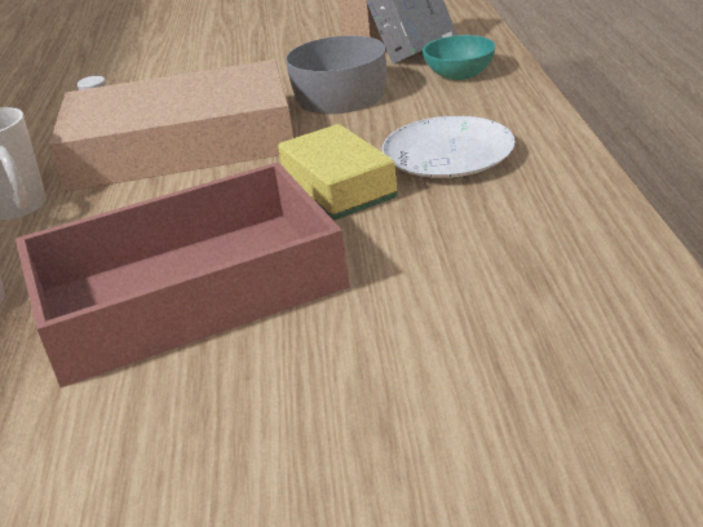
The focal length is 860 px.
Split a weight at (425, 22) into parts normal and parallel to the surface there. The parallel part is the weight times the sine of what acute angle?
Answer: 63°.
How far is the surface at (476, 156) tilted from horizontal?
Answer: 0°.
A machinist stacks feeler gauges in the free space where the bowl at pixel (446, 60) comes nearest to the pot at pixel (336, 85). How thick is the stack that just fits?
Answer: 50mm.
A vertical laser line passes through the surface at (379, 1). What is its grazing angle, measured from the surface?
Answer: 0°.
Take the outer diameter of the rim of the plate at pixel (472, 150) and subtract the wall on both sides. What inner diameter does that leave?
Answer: 134mm.
